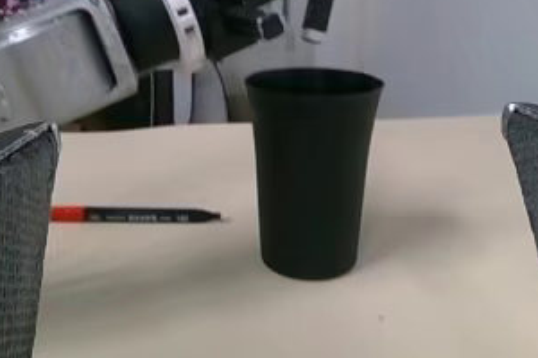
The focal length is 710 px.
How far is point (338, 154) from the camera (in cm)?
38.9
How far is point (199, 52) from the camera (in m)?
0.35
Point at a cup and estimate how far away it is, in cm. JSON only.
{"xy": [298, 187], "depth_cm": 39.9}
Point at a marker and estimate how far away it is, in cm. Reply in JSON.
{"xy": [110, 219], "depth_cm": 49.7}
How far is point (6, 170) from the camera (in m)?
0.08
